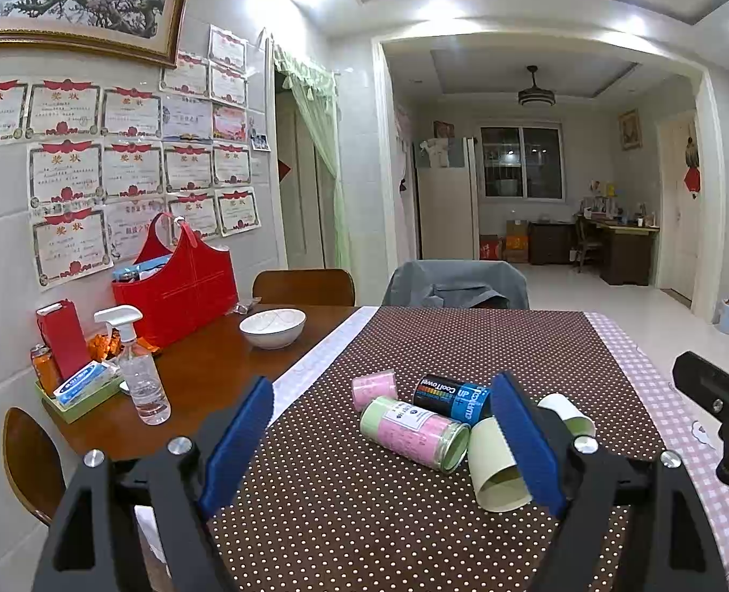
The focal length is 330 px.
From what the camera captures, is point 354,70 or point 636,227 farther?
point 636,227

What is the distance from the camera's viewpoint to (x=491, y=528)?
0.860ft

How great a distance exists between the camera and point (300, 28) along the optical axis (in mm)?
1688

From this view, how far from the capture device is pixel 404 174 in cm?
312.3

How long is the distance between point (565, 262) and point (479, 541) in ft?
16.280

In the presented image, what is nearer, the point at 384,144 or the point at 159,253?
the point at 159,253

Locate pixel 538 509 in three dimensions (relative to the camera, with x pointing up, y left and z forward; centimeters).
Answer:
(-23.6, -18.7, 26.9)

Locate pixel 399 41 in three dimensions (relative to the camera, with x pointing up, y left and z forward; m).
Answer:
(2.032, -0.259, 2.050)

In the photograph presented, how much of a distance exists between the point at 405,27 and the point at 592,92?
3022 millimetres

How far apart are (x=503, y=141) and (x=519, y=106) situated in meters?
0.647

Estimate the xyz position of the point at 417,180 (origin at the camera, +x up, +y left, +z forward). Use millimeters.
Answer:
(1415, -640, 3825)

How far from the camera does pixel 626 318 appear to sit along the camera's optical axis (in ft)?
7.534

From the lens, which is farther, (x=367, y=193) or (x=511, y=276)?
(x=367, y=193)

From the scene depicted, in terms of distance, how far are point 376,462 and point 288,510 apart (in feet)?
0.433

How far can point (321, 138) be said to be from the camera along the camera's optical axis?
208.7cm

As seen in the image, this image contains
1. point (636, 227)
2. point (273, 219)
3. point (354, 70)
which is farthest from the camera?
point (636, 227)

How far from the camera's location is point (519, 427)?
0.088m

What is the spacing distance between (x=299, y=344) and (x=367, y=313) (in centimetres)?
24.2

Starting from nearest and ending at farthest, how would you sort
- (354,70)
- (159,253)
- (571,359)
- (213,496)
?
(213,496) < (571,359) < (159,253) < (354,70)

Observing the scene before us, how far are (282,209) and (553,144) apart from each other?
4183 millimetres

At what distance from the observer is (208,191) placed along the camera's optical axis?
1.192 meters

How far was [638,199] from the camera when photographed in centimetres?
311.0

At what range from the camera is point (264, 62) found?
141.0 cm
